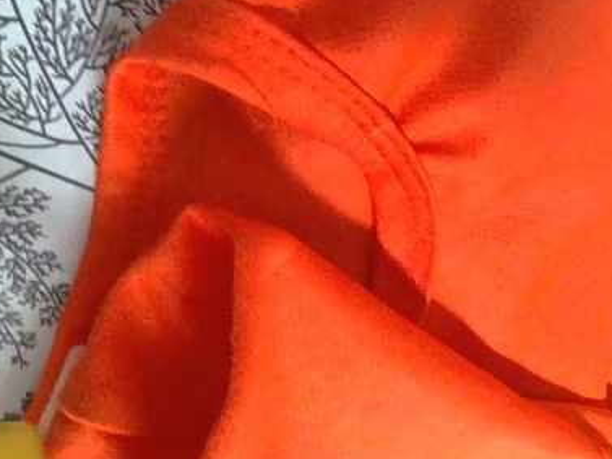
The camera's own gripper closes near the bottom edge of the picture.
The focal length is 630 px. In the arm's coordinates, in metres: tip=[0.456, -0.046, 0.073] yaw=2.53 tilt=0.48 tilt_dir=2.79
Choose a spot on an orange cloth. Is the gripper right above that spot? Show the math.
Orange cloth: pixel (320, 357)
Where the gripper would land: (259, 358)
Gap right in the picture: about 0.013 m
Gap up in the picture: about -0.003 m
Picture right, in the arm's axes = (cos(yaw), sin(yaw)) = (cos(2.53), sin(2.53)) = (-0.819, 0.574)
Picture up, in the arm's axes = (-sin(yaw), cos(yaw)) = (-0.574, -0.819)
Move = gap right * picture right + gap up * picture up = 0.013 * (-0.819, 0.574) + (-0.003) * (-0.574, -0.819) = (-0.009, 0.010) m
New position = tip + move = (0.456, -0.046) + (-0.009, 0.010) = (0.447, -0.036) m
Length of the move = sqrt((-0.009)^2 + 0.010^2) = 0.013 m
Lined up (within 0.02 m)? 0.013 < 0.02, so yes
